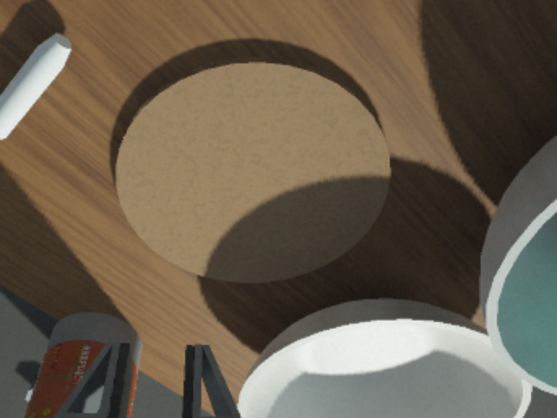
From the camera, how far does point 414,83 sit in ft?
0.57

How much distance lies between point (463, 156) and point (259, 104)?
0.07 metres

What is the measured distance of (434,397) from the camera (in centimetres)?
26.5

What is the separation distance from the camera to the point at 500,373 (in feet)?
0.77

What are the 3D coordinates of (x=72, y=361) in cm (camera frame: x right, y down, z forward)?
(-8.4, 6.3, 21.2)

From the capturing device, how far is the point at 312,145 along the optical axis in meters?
0.18

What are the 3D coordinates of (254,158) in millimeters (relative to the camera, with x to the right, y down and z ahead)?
(-9, -17, 182)

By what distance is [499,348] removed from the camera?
0.18m

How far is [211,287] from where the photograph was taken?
22.6 cm

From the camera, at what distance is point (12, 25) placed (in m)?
0.15

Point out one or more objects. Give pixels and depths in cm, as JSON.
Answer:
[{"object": "bowl", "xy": [380, 391], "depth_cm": 27.2}, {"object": "plug", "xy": [23, 90], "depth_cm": 15.3}, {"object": "coaster", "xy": [252, 169], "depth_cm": 18.4}]

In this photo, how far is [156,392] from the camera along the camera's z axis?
0.28 meters
